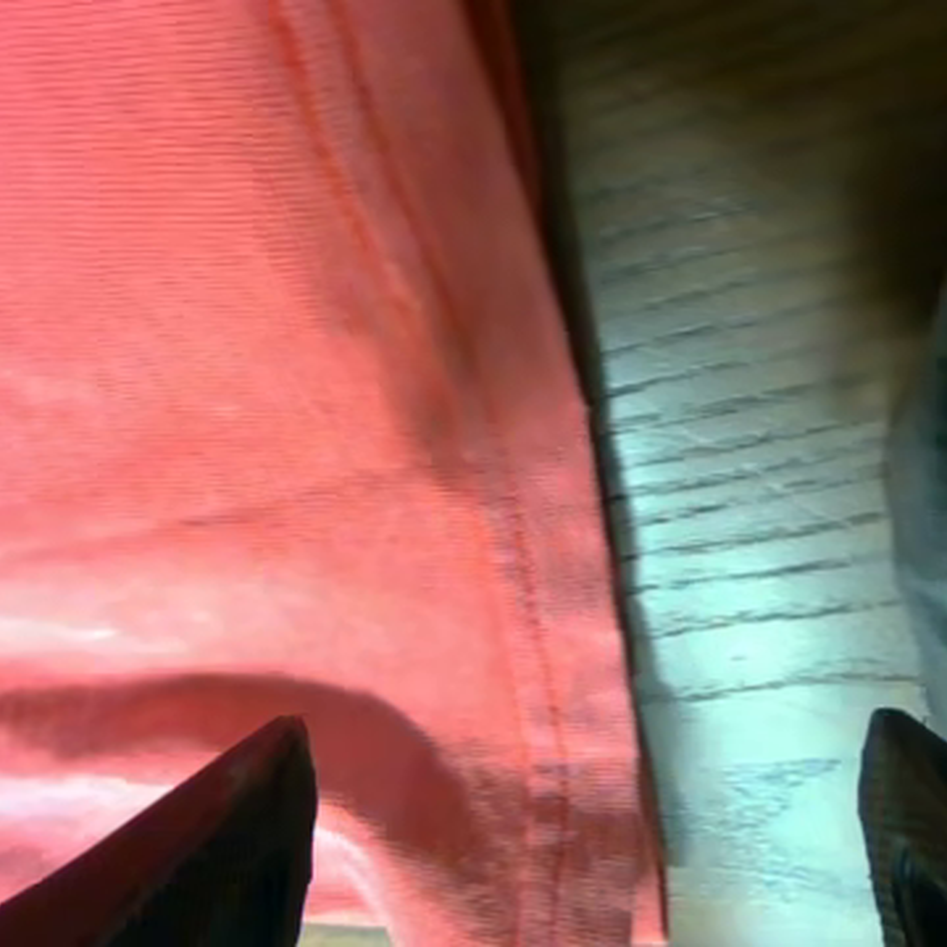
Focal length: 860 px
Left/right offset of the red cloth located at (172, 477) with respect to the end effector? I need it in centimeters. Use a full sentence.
Relative to the jaws, the side-to-side position of the red cloth located at (172, 477) is 6 centimeters left.
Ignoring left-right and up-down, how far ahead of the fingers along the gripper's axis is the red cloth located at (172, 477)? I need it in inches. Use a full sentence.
Projected onto the approach axis, the distance from the fingertips to the red cloth located at (172, 477) comes to 2 inches.
